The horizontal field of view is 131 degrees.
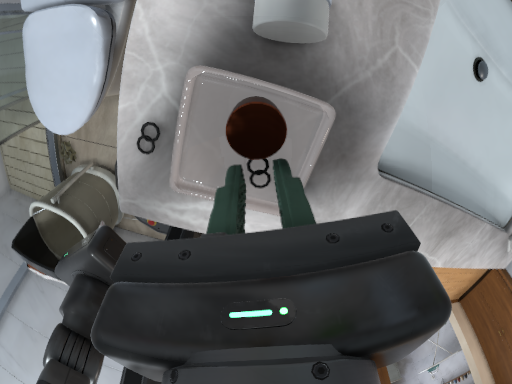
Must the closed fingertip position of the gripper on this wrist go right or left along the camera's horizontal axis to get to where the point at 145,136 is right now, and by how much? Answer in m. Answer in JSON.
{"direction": "left", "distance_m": 0.085}

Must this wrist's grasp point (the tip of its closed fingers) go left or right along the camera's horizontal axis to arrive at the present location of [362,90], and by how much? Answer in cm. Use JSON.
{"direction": "right", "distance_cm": 7.4}

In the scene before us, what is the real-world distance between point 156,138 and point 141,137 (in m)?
0.01

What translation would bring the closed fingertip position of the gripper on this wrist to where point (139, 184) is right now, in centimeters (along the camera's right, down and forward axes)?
(-10.3, 0.7, 1.3)

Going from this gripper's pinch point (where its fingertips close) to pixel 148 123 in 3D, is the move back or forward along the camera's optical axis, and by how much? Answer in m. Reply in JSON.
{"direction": "back", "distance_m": 0.018}

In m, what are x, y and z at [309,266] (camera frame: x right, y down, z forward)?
(0.016, 0.022, 0.062)

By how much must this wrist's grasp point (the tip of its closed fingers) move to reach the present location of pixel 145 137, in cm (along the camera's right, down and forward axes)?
(-8.5, -2.8, -1.2)

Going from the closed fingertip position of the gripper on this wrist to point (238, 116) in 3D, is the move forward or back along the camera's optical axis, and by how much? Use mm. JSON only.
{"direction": "back", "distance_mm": 45}

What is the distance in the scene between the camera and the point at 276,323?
47 mm

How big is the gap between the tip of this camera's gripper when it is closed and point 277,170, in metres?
0.02

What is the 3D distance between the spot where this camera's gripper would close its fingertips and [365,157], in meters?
0.09

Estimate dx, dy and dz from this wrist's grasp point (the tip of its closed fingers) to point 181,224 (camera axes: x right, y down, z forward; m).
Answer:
(-0.072, 0.044, 0.038)

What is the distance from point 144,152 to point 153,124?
2.5 centimetres

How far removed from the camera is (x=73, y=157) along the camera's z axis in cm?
103.0

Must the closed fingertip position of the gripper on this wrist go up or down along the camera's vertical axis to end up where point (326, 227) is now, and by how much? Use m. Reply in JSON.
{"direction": "down", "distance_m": 0.026}

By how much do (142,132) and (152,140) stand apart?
0.033 feet

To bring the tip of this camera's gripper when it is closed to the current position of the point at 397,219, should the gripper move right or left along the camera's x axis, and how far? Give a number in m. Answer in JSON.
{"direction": "right", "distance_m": 0.050}

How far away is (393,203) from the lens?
0.19m

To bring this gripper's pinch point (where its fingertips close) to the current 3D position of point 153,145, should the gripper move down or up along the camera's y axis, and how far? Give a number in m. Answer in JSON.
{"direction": "up", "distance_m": 0.022}

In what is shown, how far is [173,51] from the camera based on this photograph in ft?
0.40
